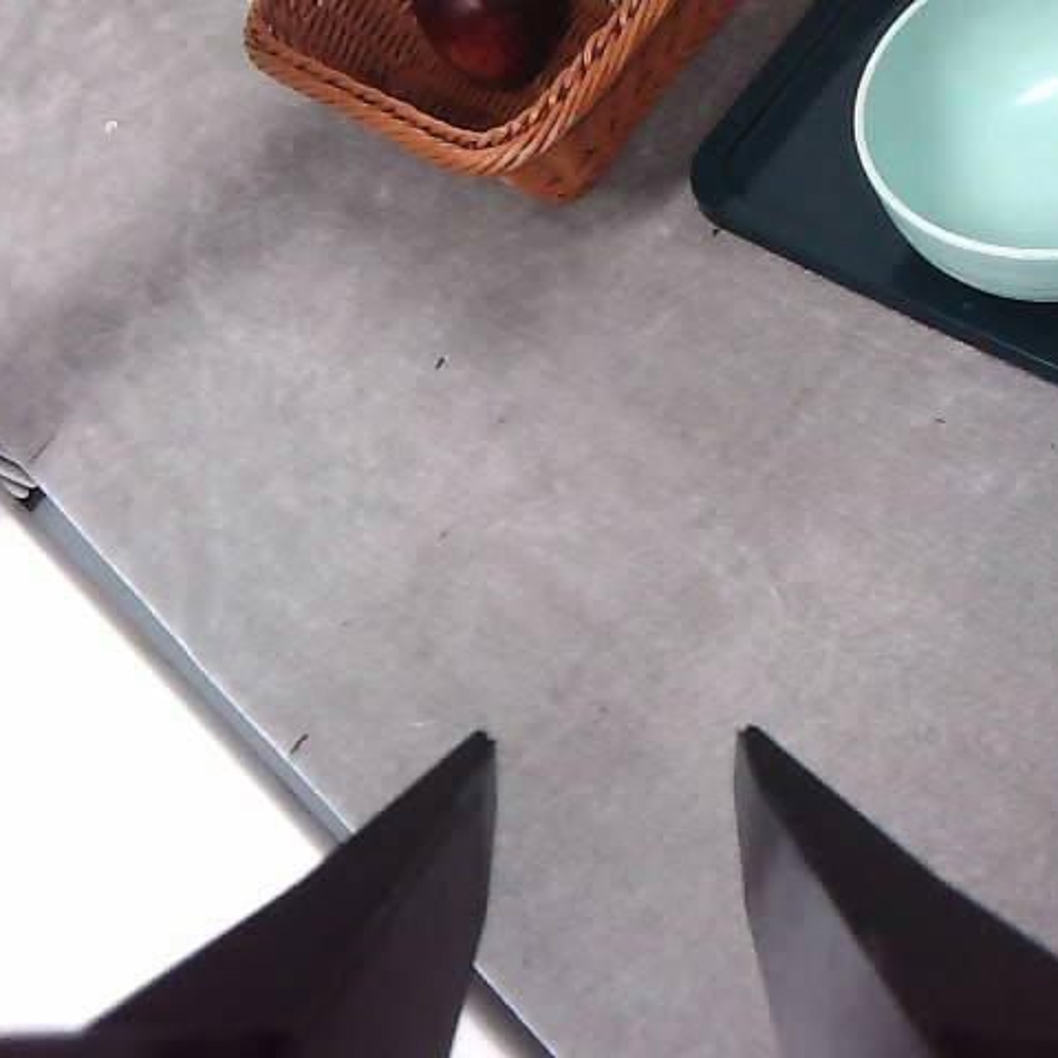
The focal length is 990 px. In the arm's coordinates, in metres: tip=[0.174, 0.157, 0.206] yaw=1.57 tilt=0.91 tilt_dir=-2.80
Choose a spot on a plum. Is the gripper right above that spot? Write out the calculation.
Plum: pixel (488, 34)
Going straight down, the gripper lands at: (863, 914)
Gap right in the image ≈ -0.107 m
Gap up in the image ≈ 0.334 m
Image right, in the arm's axes = (cos(yaw), sin(yaw)) = (cos(1.57), sin(1.57)) = (0.001, 1.000)
Image up, in the arm's axes = (-sin(yaw), cos(yaw)) = (-1.000, 0.001)
Move = gap right * image right + gap up * image up = -0.107 * (0.001, 1.000) + 0.334 * (-1.000, 0.001) = (-0.334, -0.107) m
Target = tip + move = (0.174, 0.157) + (-0.334, -0.107) = (-0.160, 0.050) m
Length of the move = sqrt((-0.334)^2 + (-0.107)^2) = 0.351 m
Lined up (within 0.02 m)? 0.351 >= 0.02, so no
